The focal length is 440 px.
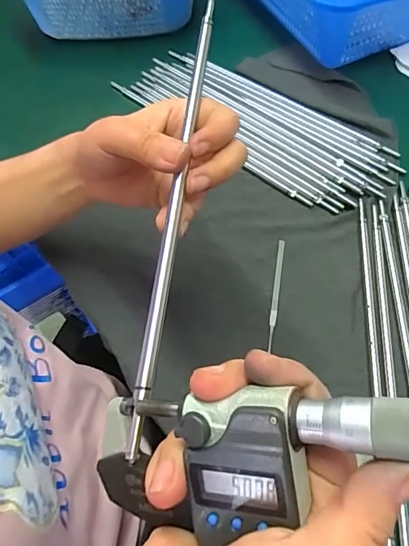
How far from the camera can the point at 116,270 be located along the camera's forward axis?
0.385 meters

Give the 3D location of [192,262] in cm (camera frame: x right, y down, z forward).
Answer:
(-0.9, -1.1, 38.8)

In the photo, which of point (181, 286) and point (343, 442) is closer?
point (343, 442)

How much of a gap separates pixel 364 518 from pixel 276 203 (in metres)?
0.302

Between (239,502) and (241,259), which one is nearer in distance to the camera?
(239,502)

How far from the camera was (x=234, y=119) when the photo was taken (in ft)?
0.802

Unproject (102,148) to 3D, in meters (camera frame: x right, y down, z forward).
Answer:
(-0.059, -0.073, 0.250)

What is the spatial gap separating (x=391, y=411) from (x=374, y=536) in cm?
3.5

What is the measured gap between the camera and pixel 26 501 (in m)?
0.231

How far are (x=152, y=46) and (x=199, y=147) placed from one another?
14.02 inches

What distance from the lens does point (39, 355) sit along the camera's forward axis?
1.118ft

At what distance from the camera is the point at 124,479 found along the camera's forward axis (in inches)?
7.77

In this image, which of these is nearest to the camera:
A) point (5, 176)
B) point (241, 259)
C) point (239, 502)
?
point (239, 502)

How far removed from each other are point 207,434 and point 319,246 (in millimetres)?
253

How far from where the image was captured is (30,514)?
0.754 ft

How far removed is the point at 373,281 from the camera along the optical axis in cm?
36.6

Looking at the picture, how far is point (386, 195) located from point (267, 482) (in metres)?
0.308

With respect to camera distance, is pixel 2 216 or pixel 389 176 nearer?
pixel 2 216

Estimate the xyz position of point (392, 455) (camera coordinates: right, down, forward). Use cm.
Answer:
(5.9, 5.7, 14.0)

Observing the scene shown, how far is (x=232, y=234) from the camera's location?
1.287ft

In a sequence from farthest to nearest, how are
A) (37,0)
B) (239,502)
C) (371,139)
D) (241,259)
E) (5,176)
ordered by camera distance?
1. (37,0)
2. (371,139)
3. (241,259)
4. (5,176)
5. (239,502)

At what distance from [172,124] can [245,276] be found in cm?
16.2

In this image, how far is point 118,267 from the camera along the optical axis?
1.266 feet
